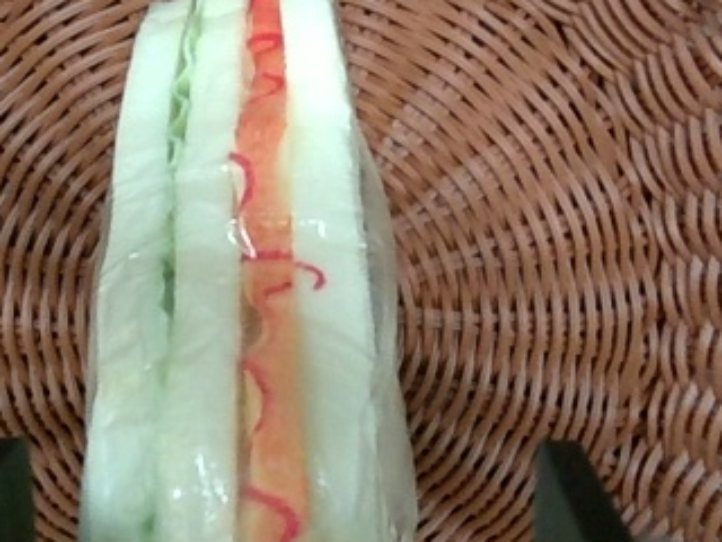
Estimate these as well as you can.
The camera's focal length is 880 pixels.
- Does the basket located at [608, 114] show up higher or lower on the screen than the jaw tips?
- higher
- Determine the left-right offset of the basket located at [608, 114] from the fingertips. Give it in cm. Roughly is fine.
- 8 cm right
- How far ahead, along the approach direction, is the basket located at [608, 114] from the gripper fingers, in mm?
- 84 mm
